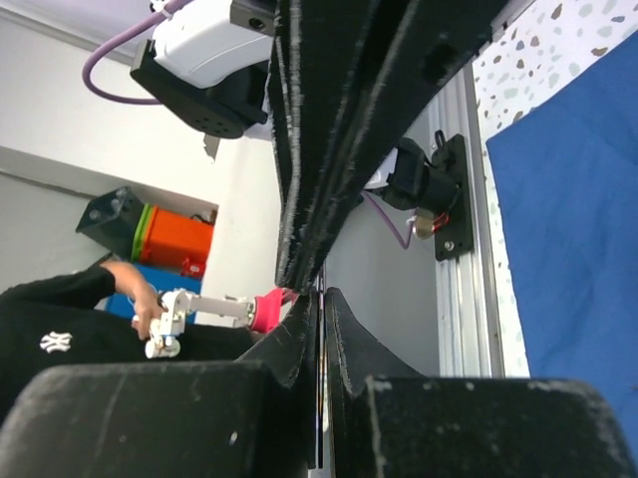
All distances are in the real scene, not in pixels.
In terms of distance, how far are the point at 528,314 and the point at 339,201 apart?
0.386 metres

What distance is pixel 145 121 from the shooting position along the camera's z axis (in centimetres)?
227.2

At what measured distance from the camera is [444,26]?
8.7 centimetres

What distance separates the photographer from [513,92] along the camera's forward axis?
1.746ft

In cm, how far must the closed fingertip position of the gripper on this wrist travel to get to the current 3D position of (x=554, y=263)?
35.4

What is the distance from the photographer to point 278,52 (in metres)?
0.125

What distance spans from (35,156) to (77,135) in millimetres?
232

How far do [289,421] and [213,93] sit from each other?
13.91 inches

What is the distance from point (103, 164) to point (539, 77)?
2.241m

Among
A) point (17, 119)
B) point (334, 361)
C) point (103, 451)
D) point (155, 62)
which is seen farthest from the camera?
point (17, 119)

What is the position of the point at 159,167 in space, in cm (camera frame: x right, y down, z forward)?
(-96.1, -44.6, 224.7)

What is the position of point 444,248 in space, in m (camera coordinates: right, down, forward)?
(0.172, 0.005, 0.577)

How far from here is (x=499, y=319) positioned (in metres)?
0.464

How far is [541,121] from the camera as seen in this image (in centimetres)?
46.4

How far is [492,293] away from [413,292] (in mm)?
162

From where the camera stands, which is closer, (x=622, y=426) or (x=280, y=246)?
(x=280, y=246)

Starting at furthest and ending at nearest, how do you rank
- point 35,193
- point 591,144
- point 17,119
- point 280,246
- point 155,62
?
point 35,193 > point 17,119 > point 591,144 > point 155,62 > point 280,246

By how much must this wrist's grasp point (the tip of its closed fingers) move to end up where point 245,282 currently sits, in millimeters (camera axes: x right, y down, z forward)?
(-457, 192, 2067)

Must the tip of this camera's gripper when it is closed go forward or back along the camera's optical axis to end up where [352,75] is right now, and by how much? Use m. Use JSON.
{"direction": "back", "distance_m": 0.055}

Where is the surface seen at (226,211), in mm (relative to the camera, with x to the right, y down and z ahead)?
(-592, -199, 2320)

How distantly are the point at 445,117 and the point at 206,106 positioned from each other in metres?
0.450

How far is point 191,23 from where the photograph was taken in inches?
10.98

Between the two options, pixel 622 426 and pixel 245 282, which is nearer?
pixel 622 426

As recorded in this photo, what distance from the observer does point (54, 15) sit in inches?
25.80

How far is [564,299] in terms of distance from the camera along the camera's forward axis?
0.388 m

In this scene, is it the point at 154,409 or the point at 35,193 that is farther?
the point at 35,193

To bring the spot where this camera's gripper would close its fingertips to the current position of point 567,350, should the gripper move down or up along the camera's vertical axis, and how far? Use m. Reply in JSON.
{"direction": "down", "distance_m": 0.083}
